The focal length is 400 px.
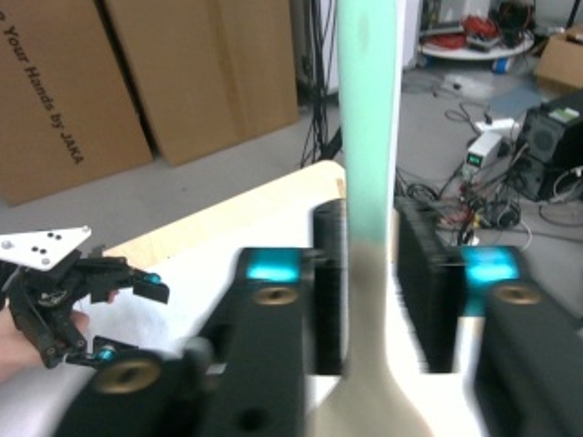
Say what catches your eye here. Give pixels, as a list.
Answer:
- utensil [367,182]

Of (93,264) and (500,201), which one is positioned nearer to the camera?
(93,264)

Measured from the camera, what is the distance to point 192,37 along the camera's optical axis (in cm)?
168.9

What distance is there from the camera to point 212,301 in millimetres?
527

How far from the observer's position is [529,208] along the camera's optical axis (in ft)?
4.965

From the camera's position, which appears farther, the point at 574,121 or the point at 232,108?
the point at 232,108

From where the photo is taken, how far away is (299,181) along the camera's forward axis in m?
0.723

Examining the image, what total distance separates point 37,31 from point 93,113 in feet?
1.149

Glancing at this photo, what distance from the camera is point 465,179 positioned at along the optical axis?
1.621 m

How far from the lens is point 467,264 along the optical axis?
0.074 meters

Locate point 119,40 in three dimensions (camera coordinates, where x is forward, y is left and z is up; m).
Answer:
(1.695, 0.703, 0.732)

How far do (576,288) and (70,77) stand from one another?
79.42 inches

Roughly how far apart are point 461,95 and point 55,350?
2.422 meters

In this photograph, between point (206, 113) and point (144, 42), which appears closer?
point (144, 42)

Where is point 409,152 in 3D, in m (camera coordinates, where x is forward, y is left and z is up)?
(1.889, -0.576, 0.325)

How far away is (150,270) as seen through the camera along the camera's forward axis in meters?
0.584

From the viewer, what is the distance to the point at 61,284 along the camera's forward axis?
39.5 centimetres

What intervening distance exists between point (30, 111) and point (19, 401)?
1.518m
